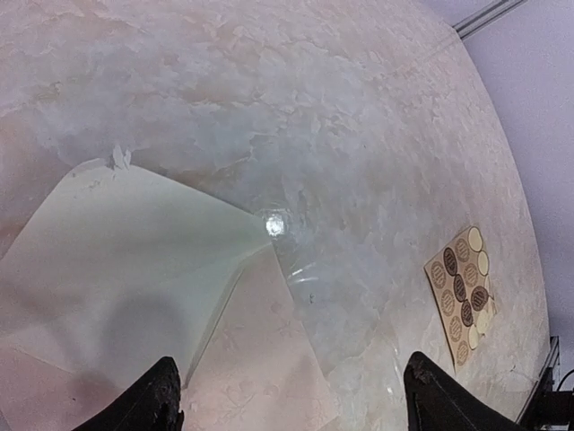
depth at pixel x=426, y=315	23.3cm.
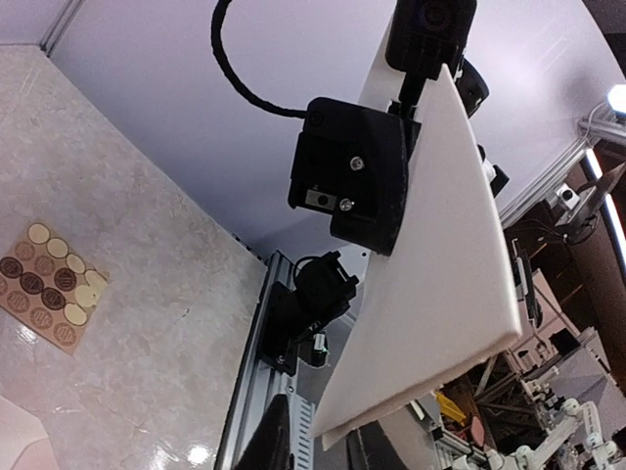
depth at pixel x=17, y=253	26.2cm.
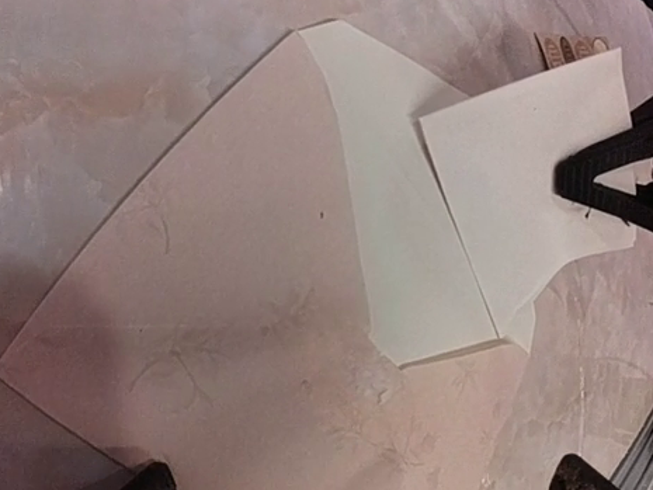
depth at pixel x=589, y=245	20.0cm.
